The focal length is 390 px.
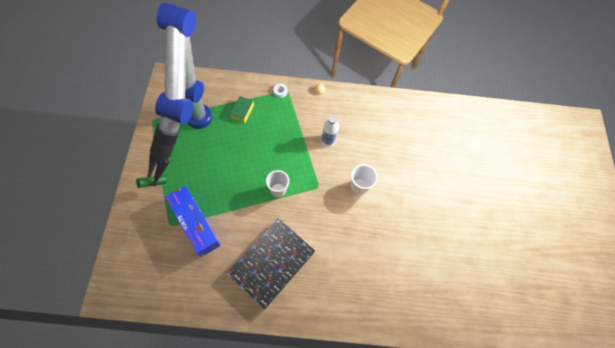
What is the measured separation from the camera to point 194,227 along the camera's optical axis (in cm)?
123.6

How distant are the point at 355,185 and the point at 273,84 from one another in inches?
21.58

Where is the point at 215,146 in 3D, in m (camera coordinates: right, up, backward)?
(-0.336, 0.102, -1.428)

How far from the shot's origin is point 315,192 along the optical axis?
1.379 meters

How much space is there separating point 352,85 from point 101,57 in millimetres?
1738

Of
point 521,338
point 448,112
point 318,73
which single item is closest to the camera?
point 521,338

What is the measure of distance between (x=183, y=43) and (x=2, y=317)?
2.577 ft

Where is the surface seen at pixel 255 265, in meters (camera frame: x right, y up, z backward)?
(-0.164, -0.290, -1.235)

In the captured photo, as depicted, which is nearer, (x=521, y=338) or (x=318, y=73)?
(x=521, y=338)

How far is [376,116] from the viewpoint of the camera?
151.4cm

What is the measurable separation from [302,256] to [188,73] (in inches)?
26.63

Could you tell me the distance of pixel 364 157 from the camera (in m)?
1.442

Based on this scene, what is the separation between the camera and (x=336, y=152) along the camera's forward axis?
1.444 meters

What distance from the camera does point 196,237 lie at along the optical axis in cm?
122.4

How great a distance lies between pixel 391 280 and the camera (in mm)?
1274

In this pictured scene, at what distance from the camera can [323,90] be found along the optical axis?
1513 mm

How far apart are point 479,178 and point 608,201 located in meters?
0.476

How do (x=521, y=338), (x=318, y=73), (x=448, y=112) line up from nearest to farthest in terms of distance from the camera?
(x=521, y=338) < (x=448, y=112) < (x=318, y=73)

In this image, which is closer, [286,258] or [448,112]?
[286,258]

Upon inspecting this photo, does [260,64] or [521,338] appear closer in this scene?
[521,338]

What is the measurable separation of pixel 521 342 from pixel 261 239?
880mm

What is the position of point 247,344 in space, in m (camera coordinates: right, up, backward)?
(-0.283, -0.804, -1.843)

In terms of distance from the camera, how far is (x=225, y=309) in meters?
1.212
